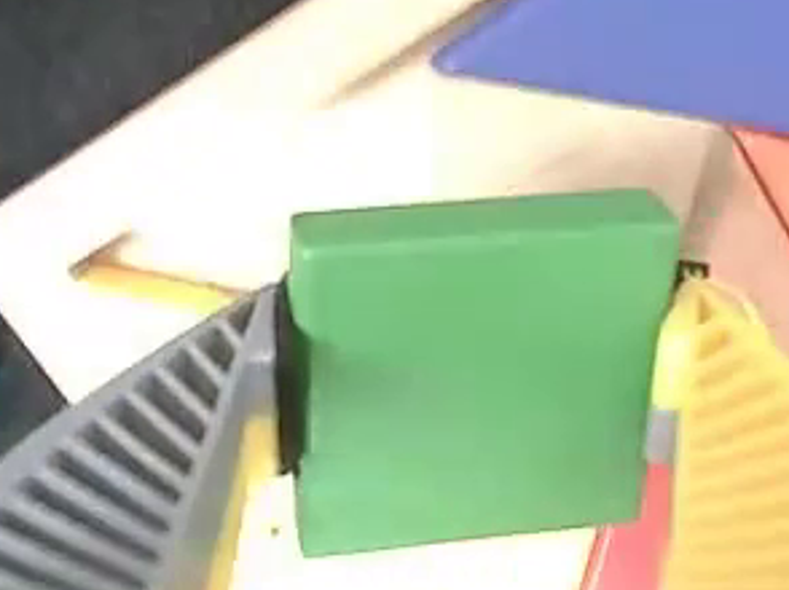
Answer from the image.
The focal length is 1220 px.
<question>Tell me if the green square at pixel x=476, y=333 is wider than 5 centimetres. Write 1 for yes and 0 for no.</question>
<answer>0</answer>
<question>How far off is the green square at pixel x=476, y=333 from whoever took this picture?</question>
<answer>121 millimetres</answer>
